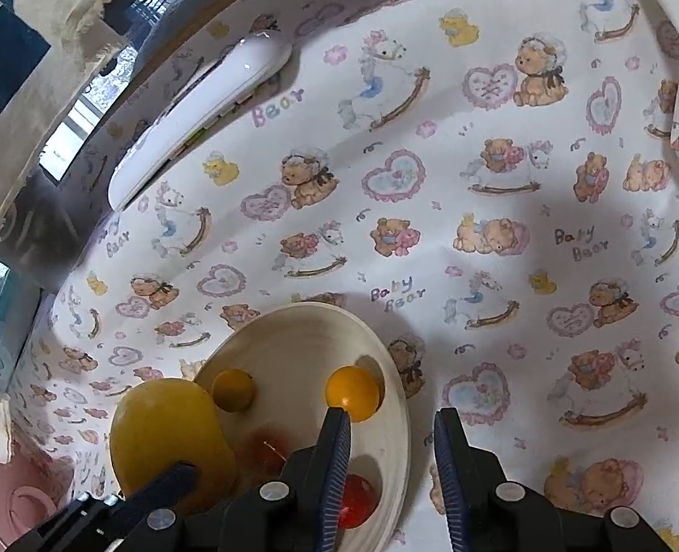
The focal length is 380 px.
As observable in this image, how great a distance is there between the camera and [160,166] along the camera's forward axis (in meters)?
0.19

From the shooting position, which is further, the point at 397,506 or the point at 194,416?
the point at 194,416

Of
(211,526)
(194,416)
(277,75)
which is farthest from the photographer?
(194,416)

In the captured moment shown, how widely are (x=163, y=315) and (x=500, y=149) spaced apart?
0.25m

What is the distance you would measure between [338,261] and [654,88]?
23.4 cm

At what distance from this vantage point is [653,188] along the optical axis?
7.41 inches

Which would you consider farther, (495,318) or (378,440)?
(495,318)

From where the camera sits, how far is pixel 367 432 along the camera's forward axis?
18.1 centimetres

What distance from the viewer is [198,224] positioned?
20.6 cm

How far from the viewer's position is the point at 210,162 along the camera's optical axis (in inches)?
7.14

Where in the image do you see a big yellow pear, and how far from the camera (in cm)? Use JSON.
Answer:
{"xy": [169, 442], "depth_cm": 17.2}

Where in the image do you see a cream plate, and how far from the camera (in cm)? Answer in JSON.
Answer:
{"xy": [293, 335], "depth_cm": 24.3}

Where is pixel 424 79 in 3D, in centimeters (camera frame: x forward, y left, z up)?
(15.9, -3.6, 9.3)

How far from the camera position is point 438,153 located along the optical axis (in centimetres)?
19.2

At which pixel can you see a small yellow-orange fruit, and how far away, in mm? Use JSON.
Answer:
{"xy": [354, 392], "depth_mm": 178}

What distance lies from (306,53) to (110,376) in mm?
320

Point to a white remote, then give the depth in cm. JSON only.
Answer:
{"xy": [194, 117], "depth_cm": 16.1}

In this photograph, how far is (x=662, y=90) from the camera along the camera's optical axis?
0.478 ft

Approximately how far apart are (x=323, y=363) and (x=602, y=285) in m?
0.17

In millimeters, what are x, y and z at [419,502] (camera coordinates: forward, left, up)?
(150, -34, -103)

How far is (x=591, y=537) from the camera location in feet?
0.17
